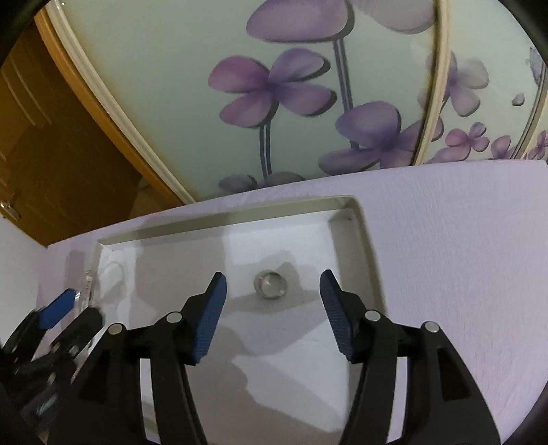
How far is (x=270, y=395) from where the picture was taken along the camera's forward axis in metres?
0.108

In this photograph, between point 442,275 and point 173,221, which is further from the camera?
point 173,221

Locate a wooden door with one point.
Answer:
(51, 154)

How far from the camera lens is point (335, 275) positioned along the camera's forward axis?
14.2 centimetres

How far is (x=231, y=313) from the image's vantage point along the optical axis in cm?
14.5

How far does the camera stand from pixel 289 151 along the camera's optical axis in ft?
1.867

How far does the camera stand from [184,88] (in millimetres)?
375

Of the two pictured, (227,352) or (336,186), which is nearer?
(227,352)

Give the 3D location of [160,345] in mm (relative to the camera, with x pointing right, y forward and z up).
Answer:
(-40, 58, -44)

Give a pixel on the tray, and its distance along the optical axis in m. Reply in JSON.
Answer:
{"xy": [223, 216], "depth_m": 0.170}

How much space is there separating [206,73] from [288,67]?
0.576 feet

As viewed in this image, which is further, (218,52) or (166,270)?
(218,52)

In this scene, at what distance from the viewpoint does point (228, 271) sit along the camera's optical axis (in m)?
0.163

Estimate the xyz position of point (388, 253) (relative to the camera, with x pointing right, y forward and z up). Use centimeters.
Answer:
(8.6, 14.0, -2.3)

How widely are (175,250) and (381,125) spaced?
56.9 centimetres

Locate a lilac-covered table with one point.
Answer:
(462, 257)

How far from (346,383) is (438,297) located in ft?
0.290

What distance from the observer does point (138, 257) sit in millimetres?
191

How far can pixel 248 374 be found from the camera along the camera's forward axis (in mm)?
119

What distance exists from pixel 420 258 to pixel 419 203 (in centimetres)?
5.2
